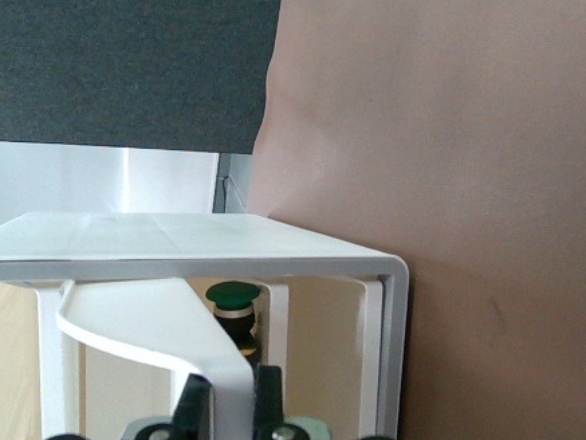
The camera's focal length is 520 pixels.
Which is closer to where the photo was taken from, the spot at <7, 89> or the spot at <62, 244>?
spot at <62, 244>
What's the 3D distance the spot at <172, 404> to the spot at <250, 421>? Report lengths in centimeters. Digits only.
13.0
In three-dimensional space, how far apart are the spot at <7, 89> and the spot at <62, 244>? Report lengths in centimeters. Digits only.
243.2
If I'm looking through this camera, how far away is the spot at <52, 39>? Report lengths in centimeters. Digits only.
232.9
how far the spot at <329, 46> from the spot at <52, 39>
Report lengths in centimeters. Digits only.
225.7
How much distance separates the camera from the spot at <435, 117>? Report lengths in centimeters. Digits only.
33.0
